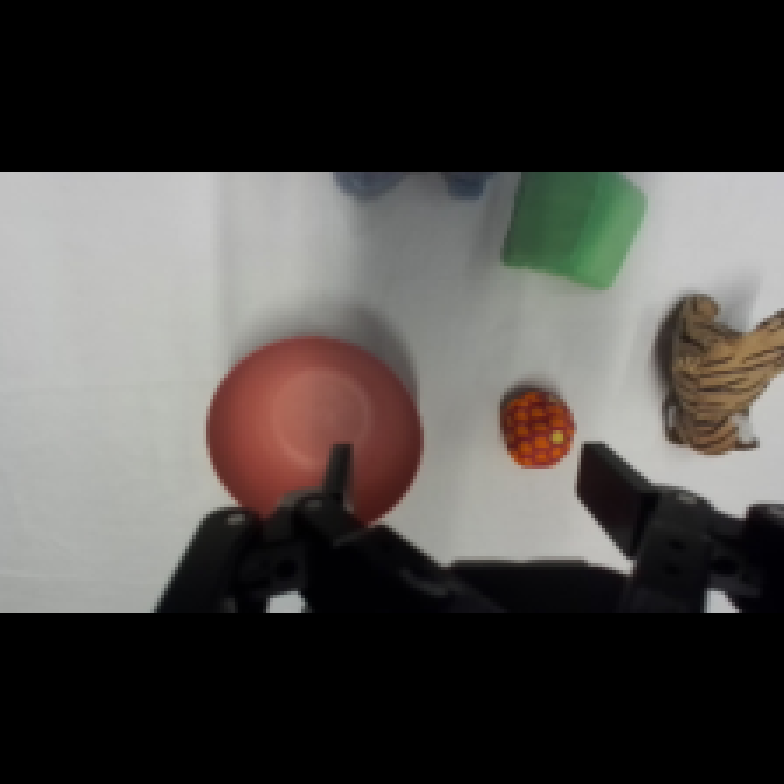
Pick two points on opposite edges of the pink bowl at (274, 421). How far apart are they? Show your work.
Actual size ≈ 17.4 cm
Opposite edges: (212, 422), (421, 437)
Size in pixels = √((421 - 212)² + (437 - 422)²) = 210 px
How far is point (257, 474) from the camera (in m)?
0.384
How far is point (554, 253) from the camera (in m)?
0.314
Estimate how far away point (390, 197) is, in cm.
34.6
